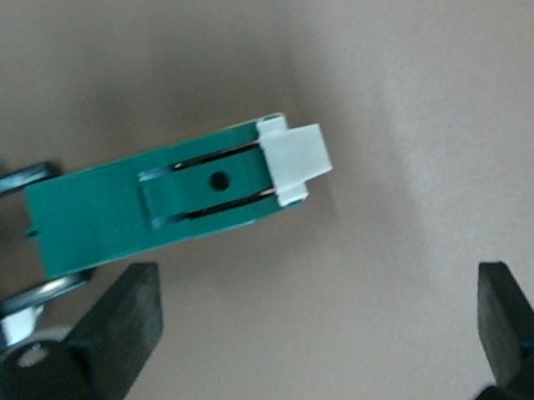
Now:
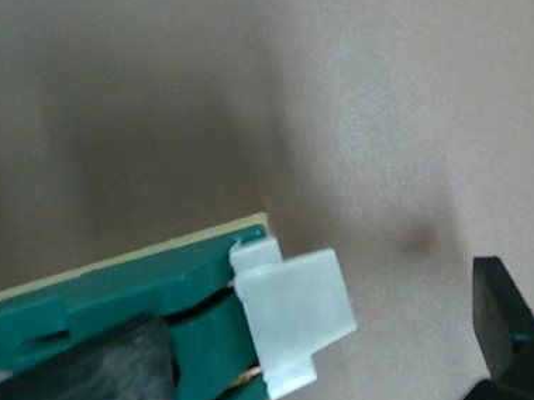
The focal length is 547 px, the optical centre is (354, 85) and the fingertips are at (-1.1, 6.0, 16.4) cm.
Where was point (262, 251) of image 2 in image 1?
[275, 122]
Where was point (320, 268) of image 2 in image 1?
[310, 133]
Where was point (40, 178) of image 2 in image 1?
[149, 91]
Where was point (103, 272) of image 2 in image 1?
[187, 143]
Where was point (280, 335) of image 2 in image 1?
[285, 169]
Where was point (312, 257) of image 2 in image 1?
[305, 127]
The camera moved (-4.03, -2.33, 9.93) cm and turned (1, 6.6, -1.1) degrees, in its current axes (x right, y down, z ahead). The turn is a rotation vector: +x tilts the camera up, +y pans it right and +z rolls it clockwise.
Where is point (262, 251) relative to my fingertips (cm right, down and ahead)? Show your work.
Same point in image 1: (275, 122)
Lens distortion: small
Corrected for the turn = (275, 122) rotated by (-1, -6.6, 1.1) degrees = (208, 130)
Disparity in y = 130 - 251 = -121 px
Pixels from centre = 130 - 85 = 45 px
Depth = (focal length × move down - pixels from centre × move ahead) / disparity = (547 × (-2.33) - 45 × 9.93) / (-121) = (-1274.51 - 446.85) / (-121) = -1721.36 / (-121) = 14.2 cm
Right of the camera = (x - centre x) × depth / focal length = (262 - 354) × 14.2 / 547 = -2.4 cm
Down from the camera = (y - centre y) × depth / focal length = (251 - 85) × 14.2 / 547 = 4.3 cm
From the fingertips = (right, down, depth) - fingertips = (-2.4, 4.3, 14.2) - (-1.1, 6.0, 16.4) = (-1.3, -1.7, -2.2) cm
Between the fingers? no
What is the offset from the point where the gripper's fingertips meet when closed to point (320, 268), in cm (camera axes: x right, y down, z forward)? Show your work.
Same point in image 1: (310, 133)
Lens distortion: small
Corrected for the turn = (310, 133) rotated by (-1, -6.6, 1.1) degrees = (245, 142)
Disparity in y = 142 - 268 = -126 px
Pixels from centre = 142 - 85 = 57 px
Depth = (focal length × move down - pixels from centre × move ahead) / disparity = (547 × (-2.33) - 57 × 9.93) / (-126) = (-1274.51 - 566.01) / (-126) = -1840.52 / (-126) = 14.6 cm
Right of the camera = (x - centre x) × depth / focal length = (320 - 354) × 14.6 / 547 = -0.9 cm
Down from the camera = (y - centre y) × depth / focal length = (268 - 85) × 14.6 / 547 = 4.9 cm
From the fingertips = (right, down, depth) - fingertips = (-0.9, 4.9, 14.6) - (-1.1, 6.0, 16.4) = (0.2, -1.1, -1.8) cm
Between the fingers? maybe
